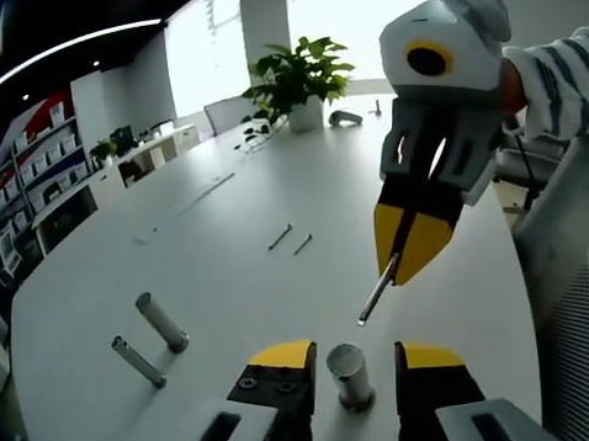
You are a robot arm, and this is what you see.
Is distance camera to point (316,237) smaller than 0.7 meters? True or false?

True

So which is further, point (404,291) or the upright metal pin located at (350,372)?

point (404,291)

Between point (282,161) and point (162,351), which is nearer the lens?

point (162,351)

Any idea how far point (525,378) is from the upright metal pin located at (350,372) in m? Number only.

0.144

